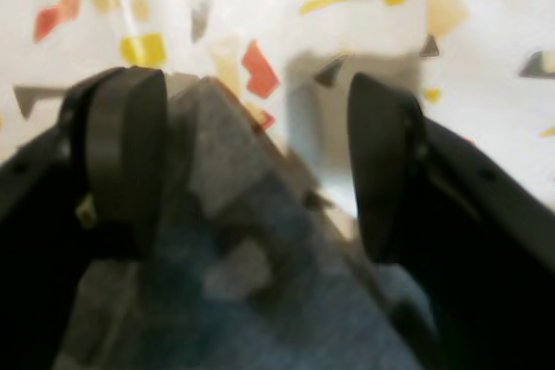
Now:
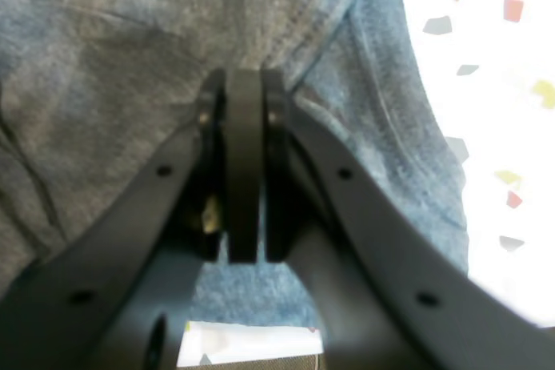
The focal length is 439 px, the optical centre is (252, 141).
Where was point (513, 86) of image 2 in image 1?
out of view
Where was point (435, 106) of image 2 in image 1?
out of view
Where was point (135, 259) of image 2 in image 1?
on the gripper
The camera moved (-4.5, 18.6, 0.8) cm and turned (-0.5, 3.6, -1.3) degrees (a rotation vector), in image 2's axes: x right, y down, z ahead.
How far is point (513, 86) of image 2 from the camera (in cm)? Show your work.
Same point in image 1: out of view, so can't triangulate
Estimated depth ~ 16.4 cm
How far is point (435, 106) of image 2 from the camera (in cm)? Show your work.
Same point in image 1: out of view, so can't triangulate
Estimated depth ~ 16.7 cm
